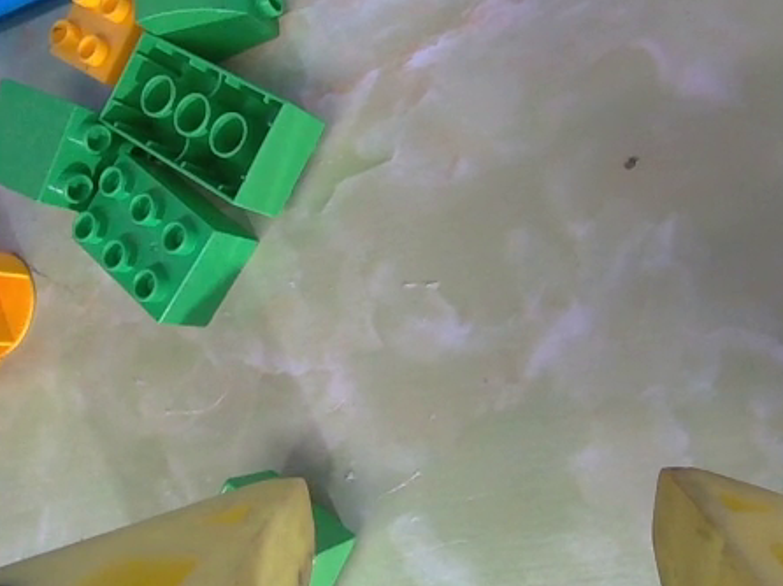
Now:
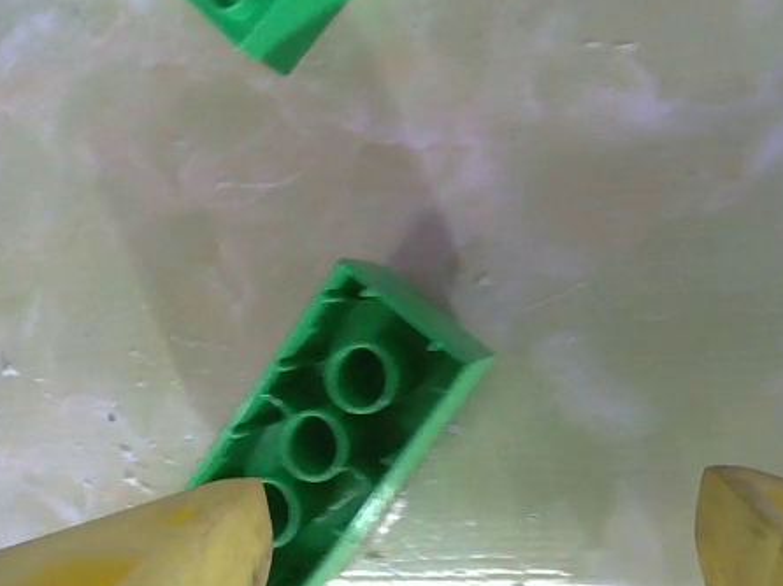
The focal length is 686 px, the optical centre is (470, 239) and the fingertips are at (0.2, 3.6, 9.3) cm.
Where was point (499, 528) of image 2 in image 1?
out of view
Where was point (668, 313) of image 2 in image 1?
[480, 492]
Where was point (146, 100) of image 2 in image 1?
[115, 351]
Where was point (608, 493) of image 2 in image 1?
out of view
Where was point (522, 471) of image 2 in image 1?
out of view
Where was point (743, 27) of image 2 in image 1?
[510, 263]
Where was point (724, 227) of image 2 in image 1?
[513, 420]
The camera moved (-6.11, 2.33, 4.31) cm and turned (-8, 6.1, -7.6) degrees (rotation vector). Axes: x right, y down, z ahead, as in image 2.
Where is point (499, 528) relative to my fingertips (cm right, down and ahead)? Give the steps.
In image 1: out of view, so can't triangulate
Estimated depth ≈ 13.8 cm
Right of the camera = (x - centre x) × depth / focal length = (499 - 470) × 13.8 / 686 = 0.6 cm
Down from the camera = (y - centre y) × depth / focal length = (528 - 239) × 13.8 / 686 = 5.8 cm
Offset = (right, down, depth) - fingertips = (0.6, 5.8, 13.8) - (0.2, 3.6, 9.3) = (0.4, 2.2, 4.5) cm
Is that point where the fingertips would close? no
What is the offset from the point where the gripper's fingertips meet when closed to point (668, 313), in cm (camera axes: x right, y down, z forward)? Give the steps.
In image 1: (480, 492)
Lens distortion: small
With the camera's turn undone = (480, 492) rotated by (8, -6.1, 7.6) degrees = (382, 384)
Shift in x = 382 - 668 = -286 px
Pixels from centre = 382 - 470 = -88 px
Depth = (focal length × move right - pixels from centre × move ahead) / shift = (686 × (-6.11) - (-88) × 4.31) / (-286) = (-4191.46 - (-379.28)) / (-286) = -3812.18 / (-286) = 13.3 cm
Right of the camera = (x - centre x) × depth / focal length = (668 - 470) × 13.3 / 686 = 3.8 cm
Down from the camera = (y - centre y) × depth / focal length = (313 - 239) × 13.3 / 686 = 1.4 cm
Offset = (right, down, depth) - fingertips = (3.8, 1.4, 13.3) - (0.2, 3.6, 9.3) = (3.6, -2.2, 4.0) cm
Is that point where the fingertips would close? no
